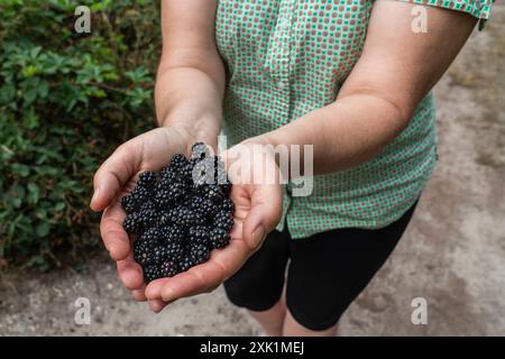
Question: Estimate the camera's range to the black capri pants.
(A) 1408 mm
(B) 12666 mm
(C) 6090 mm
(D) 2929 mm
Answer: (A) 1408 mm

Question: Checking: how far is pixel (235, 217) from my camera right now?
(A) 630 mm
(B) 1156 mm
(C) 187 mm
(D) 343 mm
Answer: (B) 1156 mm

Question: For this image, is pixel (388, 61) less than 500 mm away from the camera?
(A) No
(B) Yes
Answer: (A) No

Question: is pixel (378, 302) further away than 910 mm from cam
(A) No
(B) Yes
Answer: (B) Yes

